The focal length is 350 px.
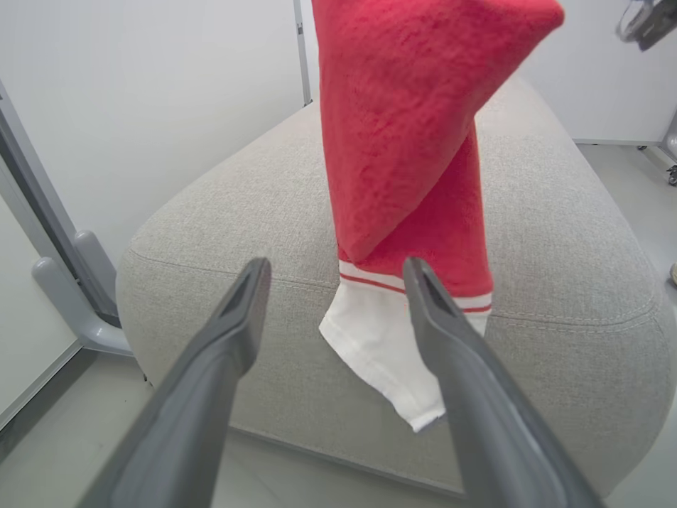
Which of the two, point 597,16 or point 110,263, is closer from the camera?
point 110,263

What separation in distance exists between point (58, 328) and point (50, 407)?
0.146m

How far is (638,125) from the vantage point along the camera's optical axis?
110.4 cm

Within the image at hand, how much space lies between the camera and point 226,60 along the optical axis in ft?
3.012

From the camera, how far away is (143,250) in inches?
14.61

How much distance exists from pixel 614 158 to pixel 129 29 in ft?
4.849

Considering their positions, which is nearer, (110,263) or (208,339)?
(208,339)

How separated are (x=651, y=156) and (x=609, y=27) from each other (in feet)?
1.516

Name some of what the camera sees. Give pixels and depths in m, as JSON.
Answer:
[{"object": "garment", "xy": [404, 141], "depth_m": 0.144}]

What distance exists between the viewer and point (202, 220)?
14.67 inches

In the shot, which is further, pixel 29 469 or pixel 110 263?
pixel 110 263

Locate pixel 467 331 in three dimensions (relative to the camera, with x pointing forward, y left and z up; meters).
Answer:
(0.076, -0.028, -0.017)

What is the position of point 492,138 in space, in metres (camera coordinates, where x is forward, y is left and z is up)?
(0.442, -0.203, 0.151)

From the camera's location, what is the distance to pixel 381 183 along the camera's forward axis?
0.512 ft

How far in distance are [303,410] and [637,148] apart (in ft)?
5.077

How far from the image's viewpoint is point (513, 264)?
26.8cm

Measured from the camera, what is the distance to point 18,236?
50.9cm

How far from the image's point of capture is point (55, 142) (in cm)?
54.2
